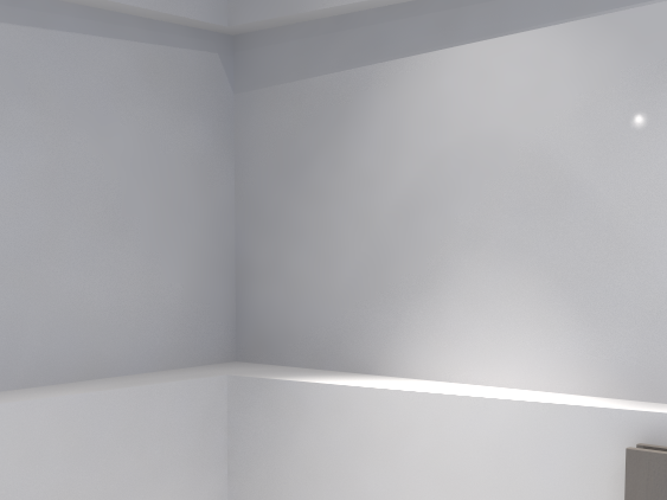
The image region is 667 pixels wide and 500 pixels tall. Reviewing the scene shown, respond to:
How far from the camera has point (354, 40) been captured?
3.22 metres

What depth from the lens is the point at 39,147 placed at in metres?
2.91

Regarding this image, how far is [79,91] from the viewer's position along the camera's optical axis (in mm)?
3027

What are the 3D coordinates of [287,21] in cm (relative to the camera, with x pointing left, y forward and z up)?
(15, 334, 72)

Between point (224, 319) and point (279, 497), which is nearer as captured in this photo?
point (279, 497)

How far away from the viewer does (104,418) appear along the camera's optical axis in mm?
2841

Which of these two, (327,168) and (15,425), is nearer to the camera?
(15,425)

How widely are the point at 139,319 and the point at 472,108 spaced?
1177 millimetres

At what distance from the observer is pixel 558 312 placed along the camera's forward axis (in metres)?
2.82

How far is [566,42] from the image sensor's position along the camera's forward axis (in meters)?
2.80

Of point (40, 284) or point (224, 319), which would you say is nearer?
point (40, 284)

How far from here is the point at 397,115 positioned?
313 cm

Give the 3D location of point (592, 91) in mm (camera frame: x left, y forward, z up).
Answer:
(-658, 2757, 402)

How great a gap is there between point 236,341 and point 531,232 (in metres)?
1.15

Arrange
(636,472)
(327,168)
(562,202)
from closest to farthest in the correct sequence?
(636,472), (562,202), (327,168)

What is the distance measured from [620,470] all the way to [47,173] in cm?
171

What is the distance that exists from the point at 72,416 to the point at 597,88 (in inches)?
63.5

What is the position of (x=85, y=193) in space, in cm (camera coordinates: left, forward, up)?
(73, 304, 17)

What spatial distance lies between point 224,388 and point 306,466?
0.36 meters

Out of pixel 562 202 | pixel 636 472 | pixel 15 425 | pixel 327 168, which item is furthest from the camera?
pixel 327 168

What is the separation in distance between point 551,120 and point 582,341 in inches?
23.0

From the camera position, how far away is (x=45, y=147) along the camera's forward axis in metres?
2.93

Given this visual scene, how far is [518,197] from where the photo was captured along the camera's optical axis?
2888 millimetres
